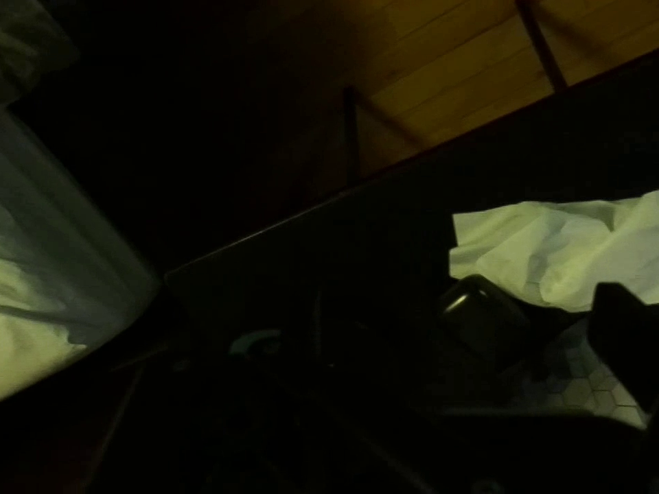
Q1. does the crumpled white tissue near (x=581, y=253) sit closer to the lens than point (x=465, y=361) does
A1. yep

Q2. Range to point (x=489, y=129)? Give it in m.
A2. 0.363 m

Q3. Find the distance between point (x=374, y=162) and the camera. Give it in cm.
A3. 117.5 cm

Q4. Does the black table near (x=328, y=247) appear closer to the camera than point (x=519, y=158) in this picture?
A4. nope

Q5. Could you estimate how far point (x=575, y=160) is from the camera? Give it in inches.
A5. 14.3 in

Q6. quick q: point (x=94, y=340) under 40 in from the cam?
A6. yep

